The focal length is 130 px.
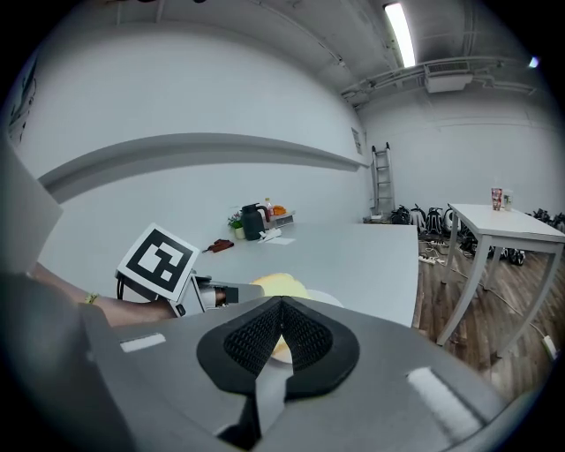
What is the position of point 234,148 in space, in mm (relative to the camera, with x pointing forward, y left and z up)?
(913, 379, 604)

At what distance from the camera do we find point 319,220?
5.103 ft

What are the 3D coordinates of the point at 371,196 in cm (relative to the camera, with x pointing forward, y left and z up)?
(261.0, -194.6, 67.1)

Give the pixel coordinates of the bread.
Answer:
(274, 283)

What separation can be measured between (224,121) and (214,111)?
0.325 feet

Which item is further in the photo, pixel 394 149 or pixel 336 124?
pixel 394 149

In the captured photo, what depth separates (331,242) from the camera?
1.748 feet

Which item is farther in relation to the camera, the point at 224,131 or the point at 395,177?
the point at 395,177

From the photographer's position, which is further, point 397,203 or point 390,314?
point 397,203

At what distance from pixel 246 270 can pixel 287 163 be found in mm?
1126

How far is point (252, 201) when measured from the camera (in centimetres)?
103.5

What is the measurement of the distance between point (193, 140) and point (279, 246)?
2.818 feet

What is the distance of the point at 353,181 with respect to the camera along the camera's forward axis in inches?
85.87

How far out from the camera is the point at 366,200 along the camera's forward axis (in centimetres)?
259.8

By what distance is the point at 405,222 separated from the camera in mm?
1823

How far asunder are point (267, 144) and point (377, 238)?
1.06 metres

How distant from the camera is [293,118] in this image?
3.573 ft

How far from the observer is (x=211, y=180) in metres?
0.83
